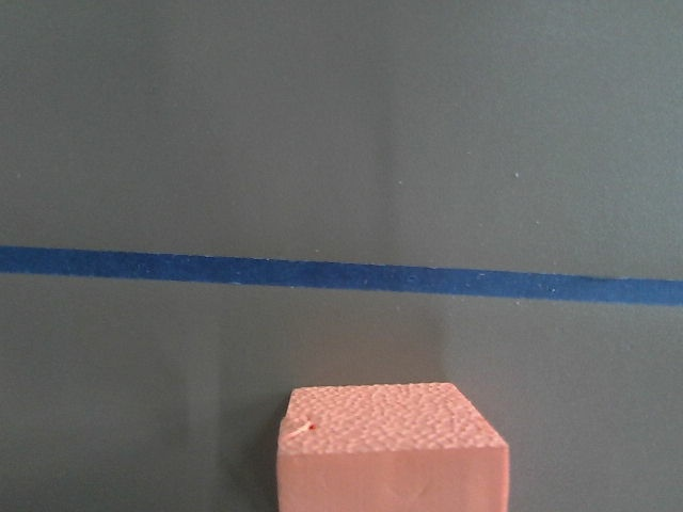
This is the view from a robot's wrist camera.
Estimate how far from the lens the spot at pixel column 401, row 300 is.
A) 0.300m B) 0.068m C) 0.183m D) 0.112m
C) 0.183m
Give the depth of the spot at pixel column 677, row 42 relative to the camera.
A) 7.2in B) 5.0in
A) 7.2in
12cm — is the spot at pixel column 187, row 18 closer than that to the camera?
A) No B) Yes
A) No
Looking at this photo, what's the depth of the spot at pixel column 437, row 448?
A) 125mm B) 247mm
A) 125mm
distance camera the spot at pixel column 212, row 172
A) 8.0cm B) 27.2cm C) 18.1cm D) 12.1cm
C) 18.1cm
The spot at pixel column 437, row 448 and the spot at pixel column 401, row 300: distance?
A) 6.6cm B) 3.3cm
A) 6.6cm
